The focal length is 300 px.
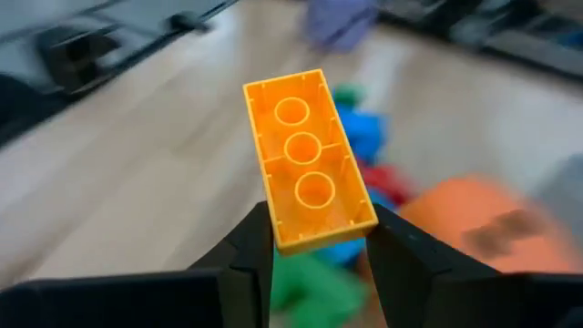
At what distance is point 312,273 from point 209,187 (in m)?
0.108

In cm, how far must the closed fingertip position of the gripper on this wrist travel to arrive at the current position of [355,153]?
15.1

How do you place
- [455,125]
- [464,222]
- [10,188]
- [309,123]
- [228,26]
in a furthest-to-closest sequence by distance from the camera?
1. [228,26]
2. [455,125]
3. [10,188]
4. [464,222]
5. [309,123]

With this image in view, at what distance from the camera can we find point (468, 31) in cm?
53.3

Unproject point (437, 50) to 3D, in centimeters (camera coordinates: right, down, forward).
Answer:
(25.6, -20.3, 51.7)

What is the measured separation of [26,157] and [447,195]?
285 millimetres

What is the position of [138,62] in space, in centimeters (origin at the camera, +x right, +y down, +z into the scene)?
(-17.2, -11.4, 32.4)

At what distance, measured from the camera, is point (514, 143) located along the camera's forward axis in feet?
1.174

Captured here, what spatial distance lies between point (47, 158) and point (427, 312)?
264mm

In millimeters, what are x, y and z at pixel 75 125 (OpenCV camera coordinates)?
(-183, -34, 244)

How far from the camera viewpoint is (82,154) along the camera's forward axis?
225mm

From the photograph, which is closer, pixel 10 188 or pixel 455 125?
pixel 10 188

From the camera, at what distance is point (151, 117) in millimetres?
269

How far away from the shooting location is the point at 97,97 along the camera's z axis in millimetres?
272

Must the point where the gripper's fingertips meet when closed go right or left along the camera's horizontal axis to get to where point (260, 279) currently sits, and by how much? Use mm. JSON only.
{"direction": "left", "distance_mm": 18}

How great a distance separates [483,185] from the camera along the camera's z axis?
0.171 m

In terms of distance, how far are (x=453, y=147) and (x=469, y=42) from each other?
12.68 inches

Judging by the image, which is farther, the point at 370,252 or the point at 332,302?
the point at 332,302

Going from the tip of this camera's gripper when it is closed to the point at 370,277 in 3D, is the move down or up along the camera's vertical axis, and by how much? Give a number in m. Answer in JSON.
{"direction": "down", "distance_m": 0.057}

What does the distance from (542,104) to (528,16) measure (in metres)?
0.204

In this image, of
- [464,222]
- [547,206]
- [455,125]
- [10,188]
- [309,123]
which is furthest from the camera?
[455,125]

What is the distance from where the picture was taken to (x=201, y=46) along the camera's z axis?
14.77 inches

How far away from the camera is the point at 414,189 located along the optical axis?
26.9cm

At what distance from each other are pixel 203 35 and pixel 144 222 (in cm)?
29.1

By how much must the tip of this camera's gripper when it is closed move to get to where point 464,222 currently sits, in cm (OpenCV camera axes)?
(7.4, 1.0, 3.5)

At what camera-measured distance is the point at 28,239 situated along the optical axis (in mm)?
176

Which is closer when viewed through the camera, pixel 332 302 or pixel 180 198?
pixel 332 302
